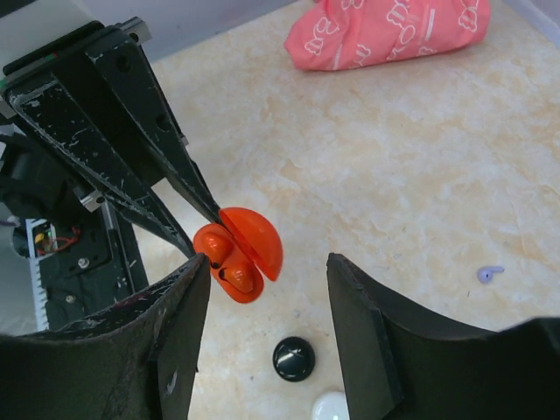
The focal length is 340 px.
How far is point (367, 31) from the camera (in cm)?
50.7
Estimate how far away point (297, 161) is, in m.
0.505
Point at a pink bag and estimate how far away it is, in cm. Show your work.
Location: (343, 34)
Edge pixels: (289, 35), (484, 35)
Size in pixels = 484 - 289 = 195 px
Physical size ~ 28.9 cm
Distance = focal length * physical size / size in pixels = 340 * 28.9 / 195 = 50.4 cm
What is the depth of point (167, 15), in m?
0.629
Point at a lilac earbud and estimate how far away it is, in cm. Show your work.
Location: (485, 273)
Edge pixels: (478, 279), (497, 266)
Size in pixels = sqrt((497 - 478)**2 + (279 - 266)**2) = 23 px
Physical size ~ 2.9 cm
Distance = focal length * physical size / size in pixels = 340 * 2.9 / 23 = 42.9 cm
